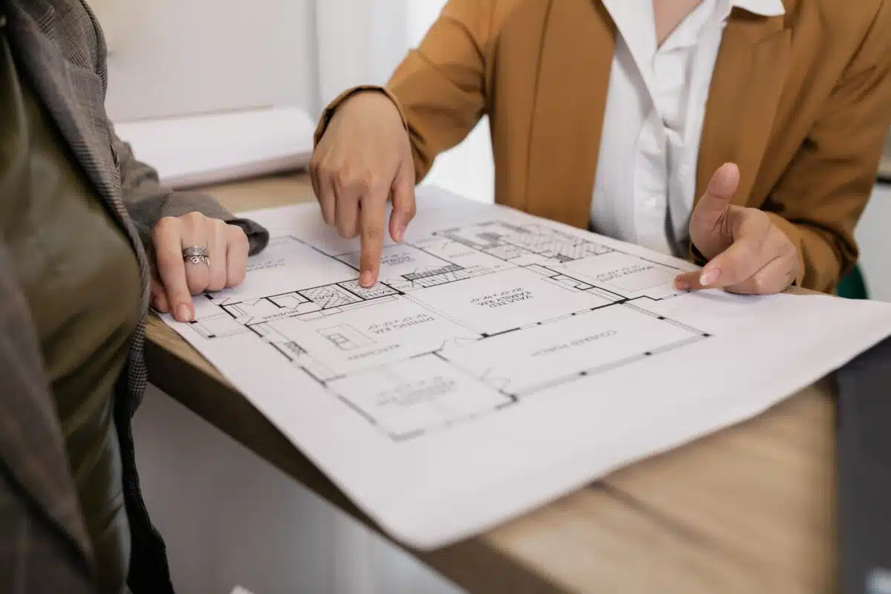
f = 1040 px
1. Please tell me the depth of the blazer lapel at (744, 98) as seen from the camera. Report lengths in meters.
1.061 meters or so.
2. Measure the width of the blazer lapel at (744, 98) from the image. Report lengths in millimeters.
I'd estimate 69 millimeters.
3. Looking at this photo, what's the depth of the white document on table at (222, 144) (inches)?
Looks like 48.9 inches.
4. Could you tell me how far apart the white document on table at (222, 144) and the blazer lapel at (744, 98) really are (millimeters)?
Close to 598 millimeters.
